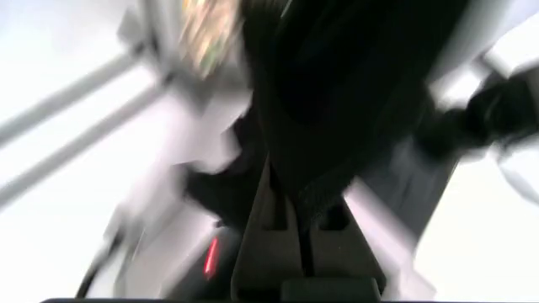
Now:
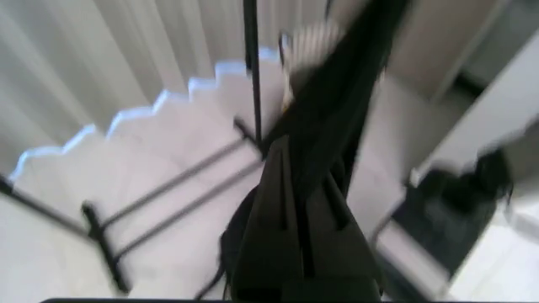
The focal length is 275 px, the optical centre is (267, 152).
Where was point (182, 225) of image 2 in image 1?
[58, 176]
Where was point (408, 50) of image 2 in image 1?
out of view
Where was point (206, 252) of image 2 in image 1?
[100, 208]
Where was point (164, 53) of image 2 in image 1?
out of view
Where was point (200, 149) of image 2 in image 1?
[74, 63]
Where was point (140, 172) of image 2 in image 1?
out of view
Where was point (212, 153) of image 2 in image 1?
[94, 69]
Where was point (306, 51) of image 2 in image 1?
out of view
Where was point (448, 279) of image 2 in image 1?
[416, 247]
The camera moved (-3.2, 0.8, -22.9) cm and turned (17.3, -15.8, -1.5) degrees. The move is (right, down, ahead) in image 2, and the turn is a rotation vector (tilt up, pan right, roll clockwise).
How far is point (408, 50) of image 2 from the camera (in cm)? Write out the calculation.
In image 1: out of view, so can't triangulate
Estimated depth ≈ 141.4 cm
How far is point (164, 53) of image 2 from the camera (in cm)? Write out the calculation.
In image 1: out of view, so can't triangulate
Estimated depth ≈ 122.1 cm
